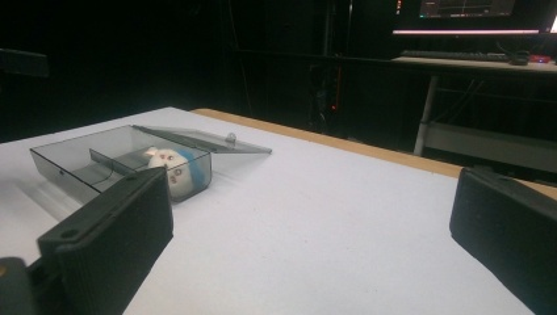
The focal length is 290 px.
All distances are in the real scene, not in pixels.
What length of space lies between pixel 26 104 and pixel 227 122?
0.581m

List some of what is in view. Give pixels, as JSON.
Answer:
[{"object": "box", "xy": [120, 163]}]

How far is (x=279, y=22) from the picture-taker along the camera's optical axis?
1.525m

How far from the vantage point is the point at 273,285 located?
21.6 centimetres

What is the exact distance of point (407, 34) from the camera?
5.360ft

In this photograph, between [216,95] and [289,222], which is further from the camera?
[216,95]

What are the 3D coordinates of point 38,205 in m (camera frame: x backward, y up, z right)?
(-0.309, -0.052, -0.261)

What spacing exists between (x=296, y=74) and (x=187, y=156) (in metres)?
1.297

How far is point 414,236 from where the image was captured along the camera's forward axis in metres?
0.269

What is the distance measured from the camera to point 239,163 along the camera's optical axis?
41.4cm

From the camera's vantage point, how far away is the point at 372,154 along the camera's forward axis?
49.7cm

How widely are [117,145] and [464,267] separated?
45.0 centimetres

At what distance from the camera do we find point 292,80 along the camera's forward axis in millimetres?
1571

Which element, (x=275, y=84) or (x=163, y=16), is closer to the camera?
(x=163, y=16)

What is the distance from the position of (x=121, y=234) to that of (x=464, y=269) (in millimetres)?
262

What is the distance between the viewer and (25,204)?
0.310 metres

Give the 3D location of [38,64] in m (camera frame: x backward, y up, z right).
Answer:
(-0.316, 0.104, -0.266)

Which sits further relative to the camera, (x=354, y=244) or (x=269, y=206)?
(x=269, y=206)
